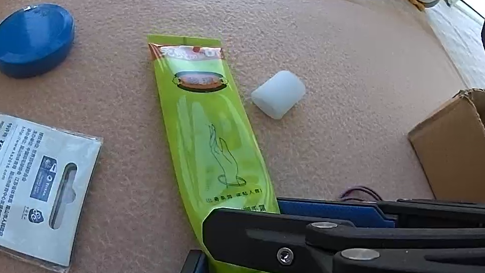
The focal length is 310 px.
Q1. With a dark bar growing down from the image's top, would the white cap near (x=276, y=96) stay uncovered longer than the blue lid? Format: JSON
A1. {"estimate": "yes"}

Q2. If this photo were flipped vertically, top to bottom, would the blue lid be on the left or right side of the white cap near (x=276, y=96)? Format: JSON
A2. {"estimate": "left"}

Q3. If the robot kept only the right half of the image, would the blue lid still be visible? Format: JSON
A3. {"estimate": "no"}

